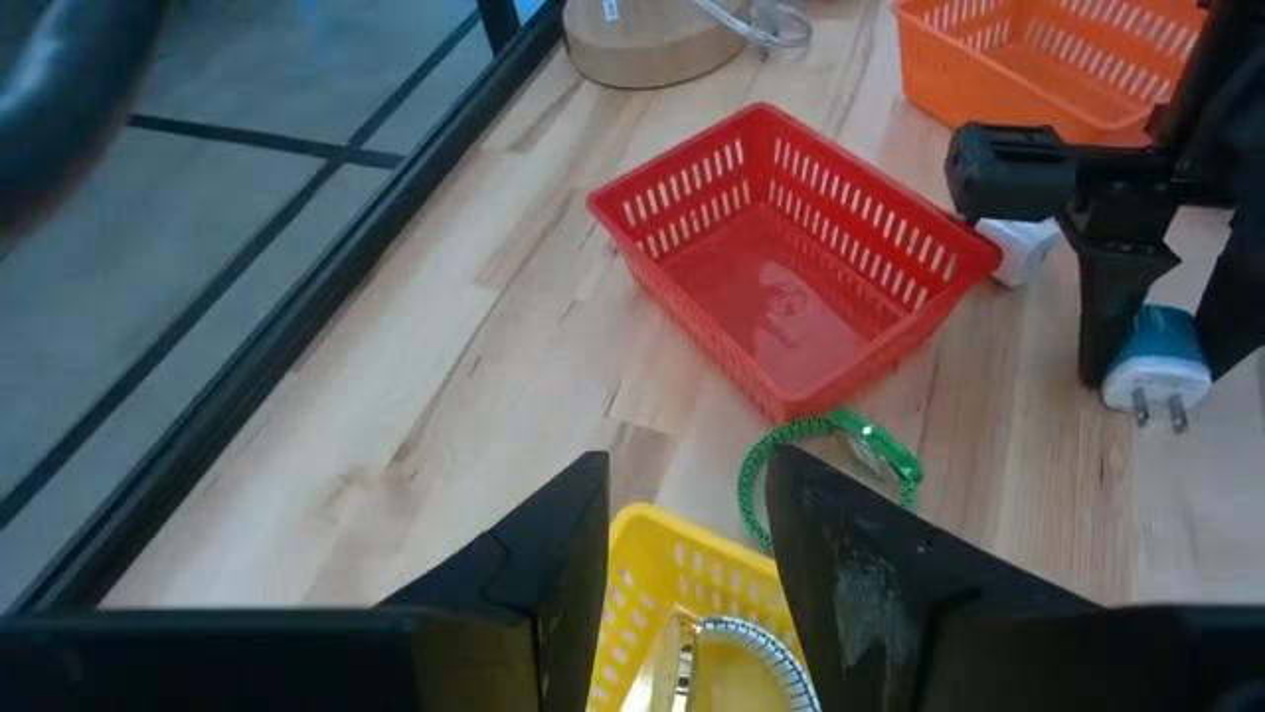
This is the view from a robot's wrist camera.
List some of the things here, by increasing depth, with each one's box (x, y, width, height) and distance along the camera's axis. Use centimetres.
- yellow plastic basket: [587, 504, 215, 208], 22.4 cm
- green bracelet: [737, 409, 186, 145], 23.6 cm
- red plastic basket: [589, 105, 411, 316], 33.6 cm
- round wooden base: [563, 0, 186, 89], 44.1 cm

